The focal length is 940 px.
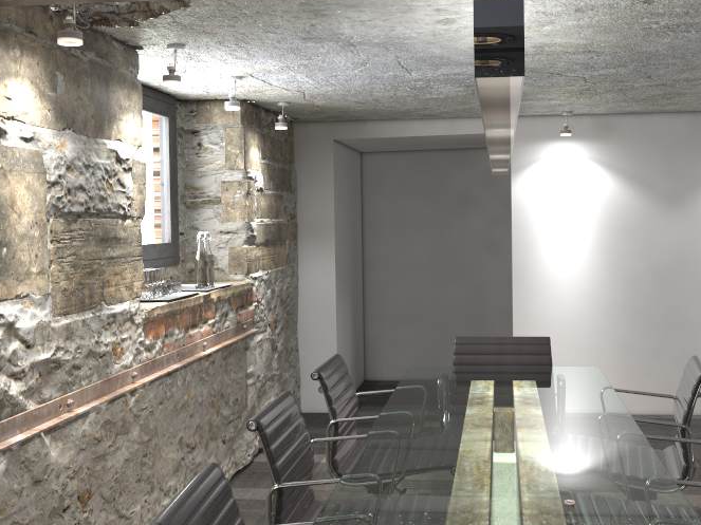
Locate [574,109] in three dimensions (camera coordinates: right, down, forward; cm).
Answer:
(151, -104, 624)

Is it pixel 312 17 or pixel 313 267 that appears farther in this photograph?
pixel 313 267

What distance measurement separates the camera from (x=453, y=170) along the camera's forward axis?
26.5 feet

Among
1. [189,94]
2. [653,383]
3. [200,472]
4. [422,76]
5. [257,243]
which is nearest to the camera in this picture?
[200,472]

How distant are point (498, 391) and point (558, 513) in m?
1.60

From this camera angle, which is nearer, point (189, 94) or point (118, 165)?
point (118, 165)

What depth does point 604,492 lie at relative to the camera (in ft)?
7.88

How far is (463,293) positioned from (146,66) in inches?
172

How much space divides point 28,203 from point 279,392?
3498 mm

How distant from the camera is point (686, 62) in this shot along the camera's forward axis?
172 inches

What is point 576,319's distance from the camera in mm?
6648

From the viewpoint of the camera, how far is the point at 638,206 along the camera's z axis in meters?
6.54

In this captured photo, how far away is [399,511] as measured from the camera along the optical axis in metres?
2.30

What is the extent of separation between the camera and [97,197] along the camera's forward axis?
138 inches

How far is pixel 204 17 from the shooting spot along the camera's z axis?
3.34m

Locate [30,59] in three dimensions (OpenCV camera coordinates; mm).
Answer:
(-1023, -650, 3055)

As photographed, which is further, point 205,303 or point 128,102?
point 205,303

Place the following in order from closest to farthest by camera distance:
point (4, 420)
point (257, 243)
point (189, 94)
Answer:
point (4, 420) → point (189, 94) → point (257, 243)

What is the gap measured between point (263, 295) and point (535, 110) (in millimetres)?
2214

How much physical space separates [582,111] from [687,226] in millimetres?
1121

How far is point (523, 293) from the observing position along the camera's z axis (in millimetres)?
6697

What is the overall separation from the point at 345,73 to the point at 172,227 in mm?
1447

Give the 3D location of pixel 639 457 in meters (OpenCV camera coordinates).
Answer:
(0.85, 0.58, 2.73)
